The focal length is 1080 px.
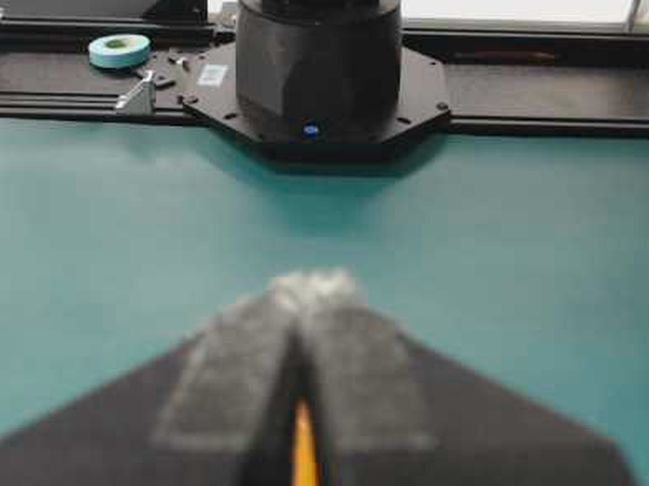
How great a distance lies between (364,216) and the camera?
2.330 feet

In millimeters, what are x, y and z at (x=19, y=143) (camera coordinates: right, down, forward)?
(-220, -72, 775)

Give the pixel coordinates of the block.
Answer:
[302,455]

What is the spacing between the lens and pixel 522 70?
906 millimetres

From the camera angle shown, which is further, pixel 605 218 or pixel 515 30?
pixel 515 30

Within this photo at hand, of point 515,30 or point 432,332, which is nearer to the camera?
point 432,332

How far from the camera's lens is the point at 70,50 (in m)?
0.912

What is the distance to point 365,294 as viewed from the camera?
0.641m

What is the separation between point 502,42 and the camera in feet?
2.994

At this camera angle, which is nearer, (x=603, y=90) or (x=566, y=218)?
(x=566, y=218)

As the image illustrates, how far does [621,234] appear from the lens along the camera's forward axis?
0.703 m

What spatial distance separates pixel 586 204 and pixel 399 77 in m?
0.166

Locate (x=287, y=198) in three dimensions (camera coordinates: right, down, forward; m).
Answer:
(-0.024, -0.030, 0.724)

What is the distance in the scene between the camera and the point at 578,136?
810 mm

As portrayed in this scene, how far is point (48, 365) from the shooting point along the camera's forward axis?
0.578 m

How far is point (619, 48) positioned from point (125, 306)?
505 millimetres

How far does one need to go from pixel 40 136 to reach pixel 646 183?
43.4cm

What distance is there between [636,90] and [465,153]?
7.52 inches
